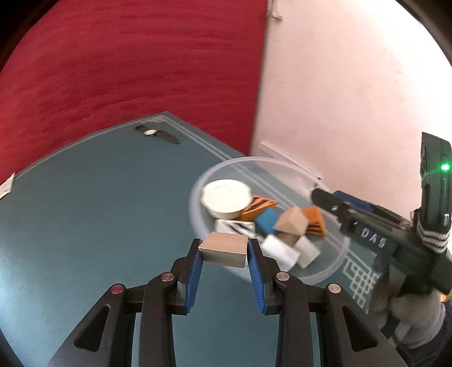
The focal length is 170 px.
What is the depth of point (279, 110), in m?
0.780
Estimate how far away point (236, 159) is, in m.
0.288
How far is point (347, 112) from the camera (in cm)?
51.2
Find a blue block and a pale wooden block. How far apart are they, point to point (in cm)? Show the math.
Blue block: pixel (267, 218), depth ≈ 21.0 cm
Pale wooden block: pixel (222, 249), depth ≈ 10.7 cm
Gap in the image plane ≈ 5.4 cm
Depth gap = 21.0 - 10.7 = 10.3 cm
Distance = √(gap in the image plane² + depth gap²) = √(5.4² + 10.3²) = 11.6 cm
